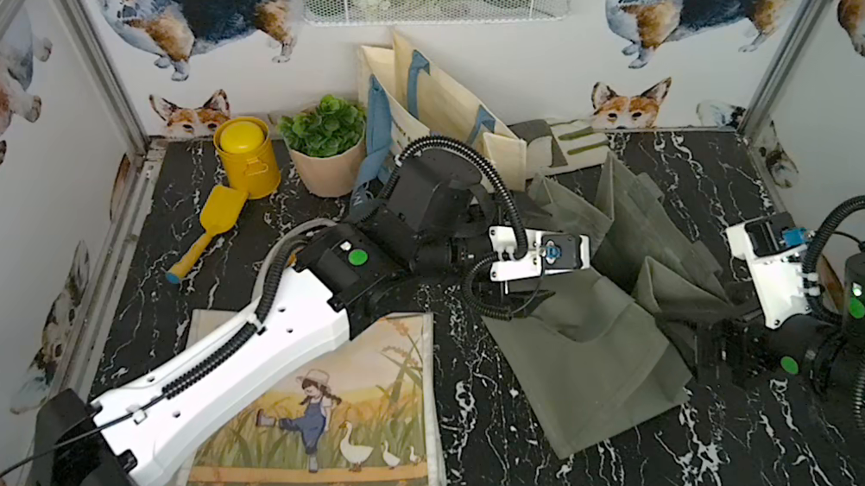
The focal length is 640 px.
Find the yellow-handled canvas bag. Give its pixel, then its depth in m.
(363, 425), 0.850 m
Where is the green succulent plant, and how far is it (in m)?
(333, 126), 1.050 m
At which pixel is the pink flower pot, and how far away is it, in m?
(317, 173), 1.077 m
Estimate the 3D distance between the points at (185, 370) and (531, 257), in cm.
29.9
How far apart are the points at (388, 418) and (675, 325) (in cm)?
41.8
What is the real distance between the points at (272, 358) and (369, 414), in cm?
43.4
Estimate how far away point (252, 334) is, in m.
0.467
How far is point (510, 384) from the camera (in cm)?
92.5
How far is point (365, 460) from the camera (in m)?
0.818
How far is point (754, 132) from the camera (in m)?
1.259
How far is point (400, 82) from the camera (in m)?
1.069
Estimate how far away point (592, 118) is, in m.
1.262
